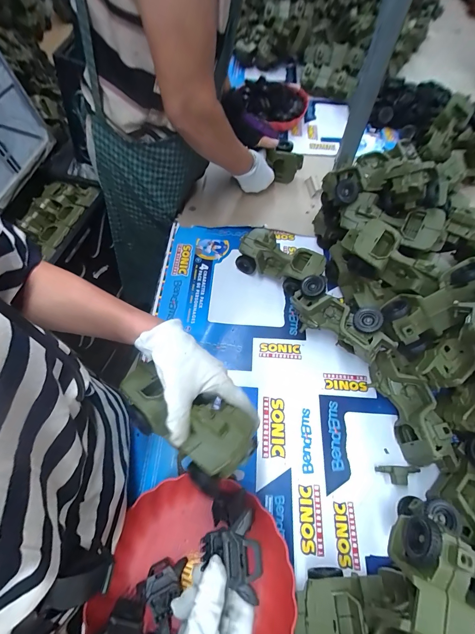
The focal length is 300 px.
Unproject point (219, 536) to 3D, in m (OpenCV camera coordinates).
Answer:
(-0.018, 0.212, 0.286)

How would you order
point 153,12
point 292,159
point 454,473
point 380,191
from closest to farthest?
point 153,12 < point 454,473 < point 380,191 < point 292,159

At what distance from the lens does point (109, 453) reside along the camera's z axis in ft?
1.15

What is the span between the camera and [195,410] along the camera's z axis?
13.30 inches

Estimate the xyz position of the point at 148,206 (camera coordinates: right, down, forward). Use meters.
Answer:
(-0.202, -0.250, 0.671)

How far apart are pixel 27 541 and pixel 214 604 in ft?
0.54

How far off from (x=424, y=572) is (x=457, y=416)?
8.60 inches

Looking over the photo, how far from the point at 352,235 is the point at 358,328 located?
18.0cm

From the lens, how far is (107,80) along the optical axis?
0.49 m

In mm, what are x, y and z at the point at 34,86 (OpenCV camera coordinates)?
(-759, -862, 1108)

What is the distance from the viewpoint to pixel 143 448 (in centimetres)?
47.7

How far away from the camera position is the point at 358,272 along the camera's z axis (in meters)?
0.57

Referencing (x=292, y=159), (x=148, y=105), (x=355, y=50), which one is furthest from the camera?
(x=355, y=50)

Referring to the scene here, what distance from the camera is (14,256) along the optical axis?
29.8 centimetres

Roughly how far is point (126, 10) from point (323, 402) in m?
0.64

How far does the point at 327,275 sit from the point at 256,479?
39.7 cm

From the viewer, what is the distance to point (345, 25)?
97.4 centimetres

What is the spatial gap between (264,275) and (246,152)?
0.26m

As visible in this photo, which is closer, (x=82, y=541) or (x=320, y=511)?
(x=82, y=541)

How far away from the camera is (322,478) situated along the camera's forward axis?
1.505ft

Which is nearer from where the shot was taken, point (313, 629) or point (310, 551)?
point (313, 629)

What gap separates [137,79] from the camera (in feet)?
1.54

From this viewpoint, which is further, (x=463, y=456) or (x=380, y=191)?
(x=380, y=191)
